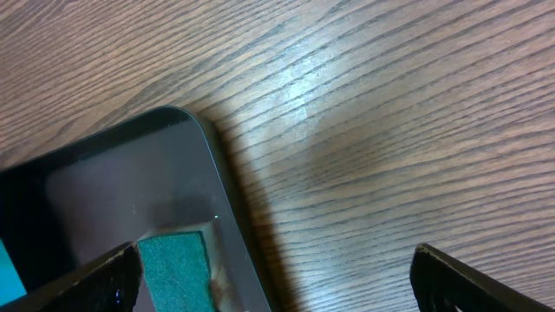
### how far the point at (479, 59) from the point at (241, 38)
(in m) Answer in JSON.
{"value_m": 0.157}

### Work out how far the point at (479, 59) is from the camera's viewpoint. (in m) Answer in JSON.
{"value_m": 0.178}

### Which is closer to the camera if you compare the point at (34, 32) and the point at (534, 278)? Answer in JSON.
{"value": "point at (534, 278)"}

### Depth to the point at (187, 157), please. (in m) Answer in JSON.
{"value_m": 0.219}

